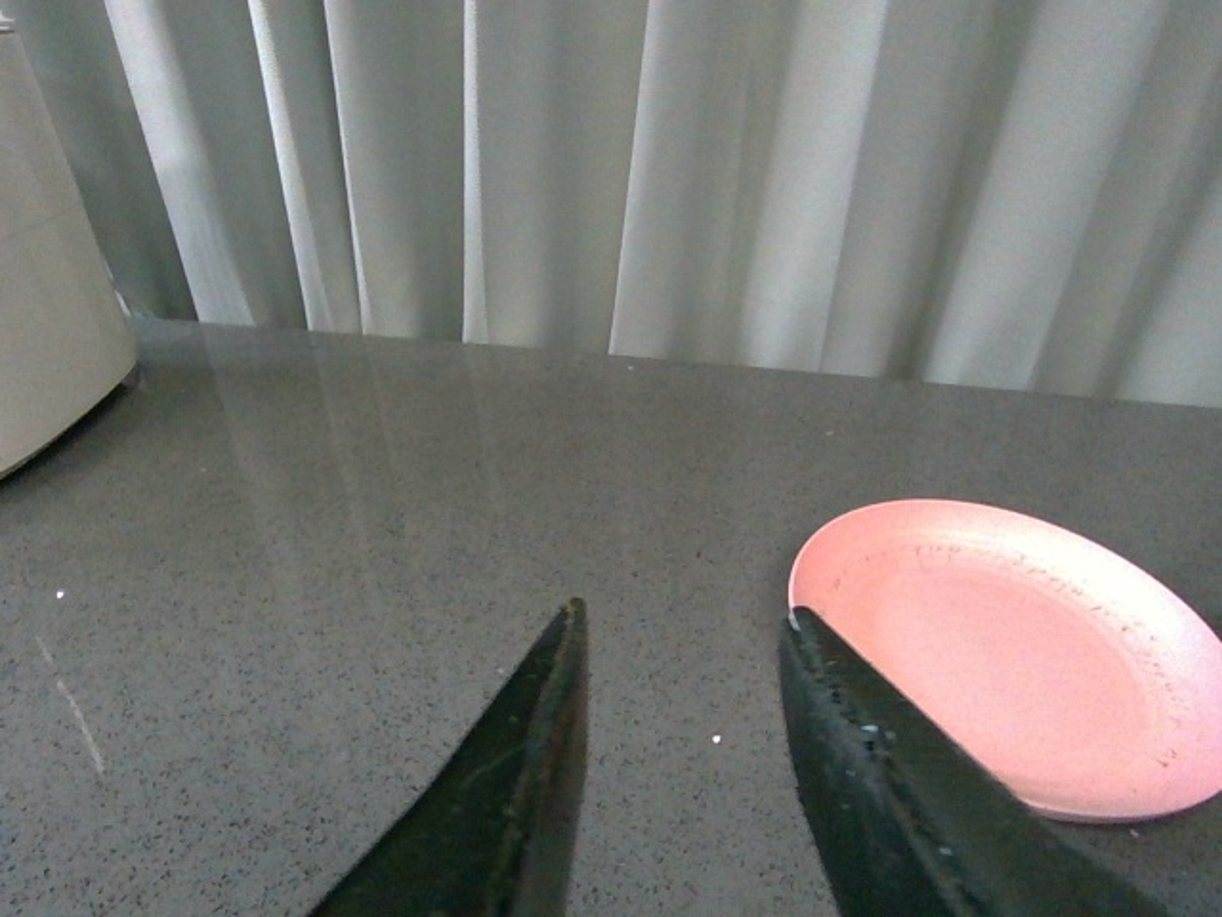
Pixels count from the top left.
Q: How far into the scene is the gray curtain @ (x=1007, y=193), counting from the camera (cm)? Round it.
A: 62 centimeters
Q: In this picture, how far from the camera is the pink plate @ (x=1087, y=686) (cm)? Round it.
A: 40 centimeters
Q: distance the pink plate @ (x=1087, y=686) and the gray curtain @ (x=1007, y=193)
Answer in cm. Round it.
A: 42 centimeters
